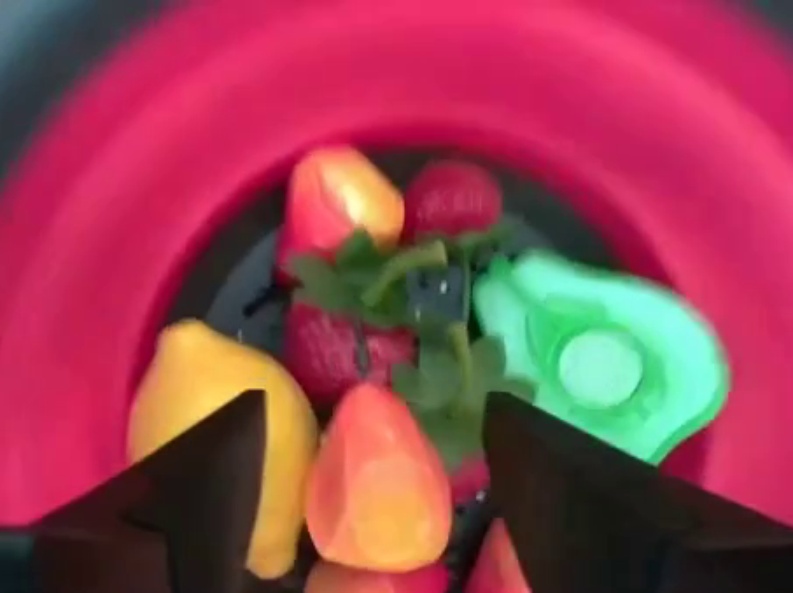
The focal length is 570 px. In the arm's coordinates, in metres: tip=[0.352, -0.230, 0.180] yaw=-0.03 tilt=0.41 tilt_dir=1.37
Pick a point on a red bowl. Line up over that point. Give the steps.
Red bowl: pixel (743, 209)
Going straight down, the gripper lands at: (371, 408)
Offset right in the image ~ 0.079 m
Offset up in the image ~ 0.042 m
Image right, in the arm's axes = (cos(yaw), sin(yaw)) = (cos(-0.03), sin(-0.03)) = (1.000, -0.030)
Image up, in the arm's axes = (-sin(yaw), cos(yaw)) = (0.030, 1.000)
Move = offset right * image right + offset up * image up = 0.079 * (1.000, -0.030) + 0.042 * (0.030, 1.000) = (0.080, 0.040) m
Goal = tip + move = (0.352, -0.230) + (0.080, 0.040) = (0.432, -0.190) m
Distance to move = sqrt(0.080**2 + 0.040**2) = 0.089 m
Lined up already (within 0.02 m)? 0.089 >= 0.02, so no
